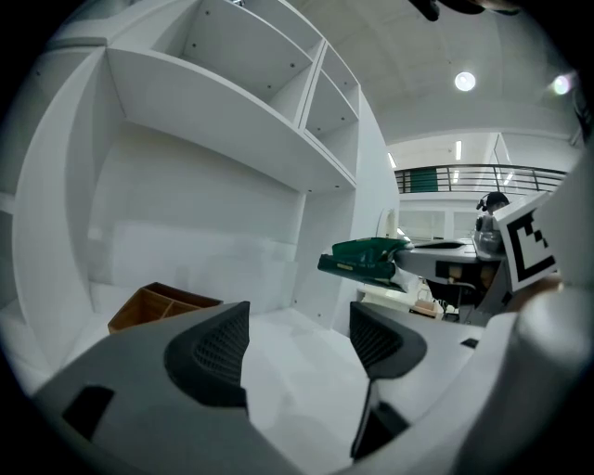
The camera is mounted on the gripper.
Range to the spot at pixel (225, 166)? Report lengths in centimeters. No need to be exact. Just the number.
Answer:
40
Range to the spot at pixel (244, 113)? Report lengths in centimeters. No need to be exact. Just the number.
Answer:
20
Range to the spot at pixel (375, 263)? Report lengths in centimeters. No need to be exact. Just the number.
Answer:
18
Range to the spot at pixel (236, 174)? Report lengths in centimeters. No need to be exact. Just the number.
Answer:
43
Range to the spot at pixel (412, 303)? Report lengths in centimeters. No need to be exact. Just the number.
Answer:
79
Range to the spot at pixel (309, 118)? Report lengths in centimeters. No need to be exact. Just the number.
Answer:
50
